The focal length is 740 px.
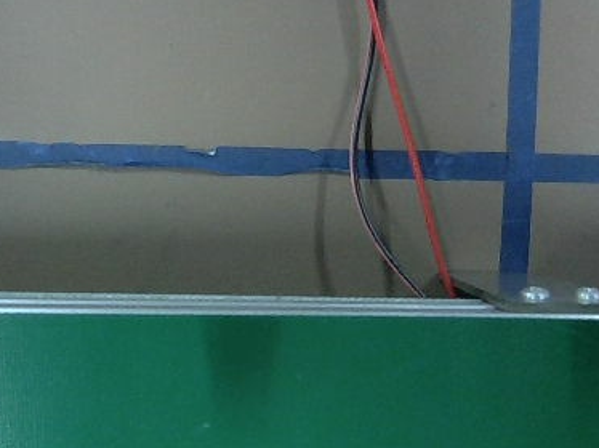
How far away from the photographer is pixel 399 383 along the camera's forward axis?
19.5cm

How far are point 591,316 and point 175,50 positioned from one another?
153mm

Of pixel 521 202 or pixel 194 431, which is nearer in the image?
pixel 194 431

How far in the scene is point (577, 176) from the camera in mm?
269

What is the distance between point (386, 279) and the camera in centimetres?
26.5

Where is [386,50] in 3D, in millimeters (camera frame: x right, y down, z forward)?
(29, -59, 259)

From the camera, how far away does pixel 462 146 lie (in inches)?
10.42

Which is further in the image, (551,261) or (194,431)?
(551,261)

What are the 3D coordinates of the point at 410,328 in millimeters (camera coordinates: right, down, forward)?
(28, 27, 194)

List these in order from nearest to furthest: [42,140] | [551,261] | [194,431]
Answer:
[194,431], [42,140], [551,261]

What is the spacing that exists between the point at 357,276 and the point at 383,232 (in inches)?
0.69

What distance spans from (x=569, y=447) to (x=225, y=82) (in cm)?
15.3

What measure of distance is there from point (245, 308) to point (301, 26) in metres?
0.11

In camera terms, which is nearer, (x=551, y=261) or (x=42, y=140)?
(x=42, y=140)

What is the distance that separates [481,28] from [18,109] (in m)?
0.16

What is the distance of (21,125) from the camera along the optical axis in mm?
248

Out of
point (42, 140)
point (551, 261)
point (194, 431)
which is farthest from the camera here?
point (551, 261)

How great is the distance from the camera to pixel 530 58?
265 millimetres

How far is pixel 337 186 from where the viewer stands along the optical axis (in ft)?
0.86

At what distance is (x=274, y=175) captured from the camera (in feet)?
0.85

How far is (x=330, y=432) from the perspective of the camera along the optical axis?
194 millimetres

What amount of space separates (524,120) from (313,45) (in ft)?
0.25

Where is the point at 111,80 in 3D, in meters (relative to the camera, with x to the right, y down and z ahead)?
(-0.064, -0.049, 0.251)
